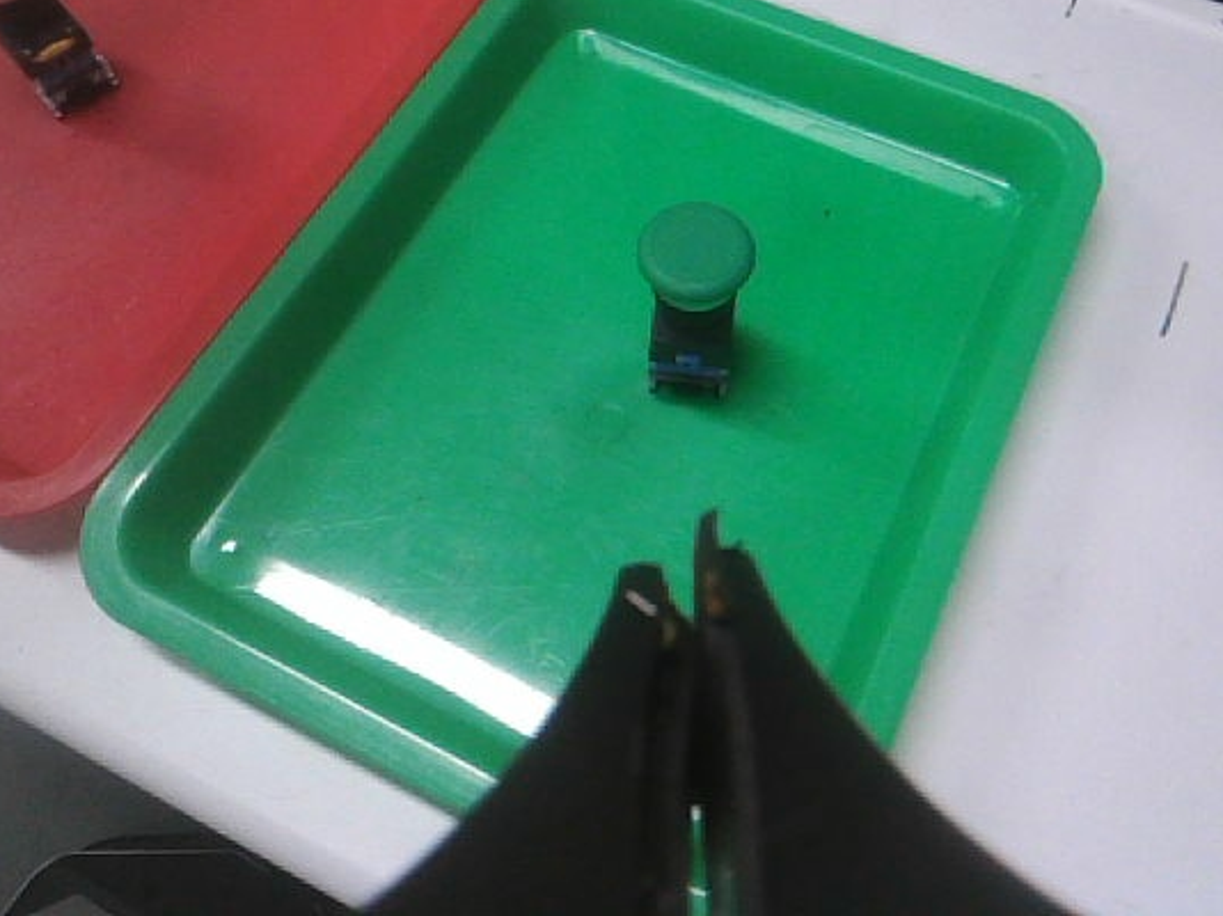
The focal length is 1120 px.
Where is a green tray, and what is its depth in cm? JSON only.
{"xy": [379, 516], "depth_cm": 39.1}
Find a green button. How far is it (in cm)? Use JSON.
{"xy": [699, 250], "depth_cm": 35.9}
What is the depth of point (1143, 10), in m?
0.520
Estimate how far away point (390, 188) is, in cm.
43.5
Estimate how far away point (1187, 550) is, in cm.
39.2
